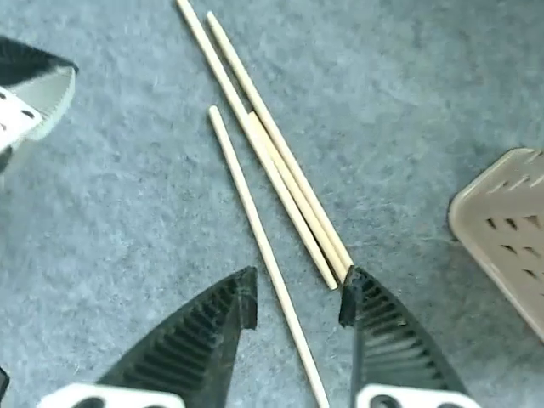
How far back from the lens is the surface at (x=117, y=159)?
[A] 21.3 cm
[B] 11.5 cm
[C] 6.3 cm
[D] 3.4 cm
A

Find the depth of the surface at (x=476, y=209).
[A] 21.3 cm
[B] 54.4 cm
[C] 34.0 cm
A

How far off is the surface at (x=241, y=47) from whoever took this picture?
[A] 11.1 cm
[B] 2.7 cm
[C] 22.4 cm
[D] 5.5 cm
C

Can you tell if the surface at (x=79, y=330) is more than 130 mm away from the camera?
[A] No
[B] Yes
B

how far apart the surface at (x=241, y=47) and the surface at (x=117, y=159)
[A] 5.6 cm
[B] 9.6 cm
B

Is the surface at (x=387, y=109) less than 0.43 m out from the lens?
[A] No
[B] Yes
B

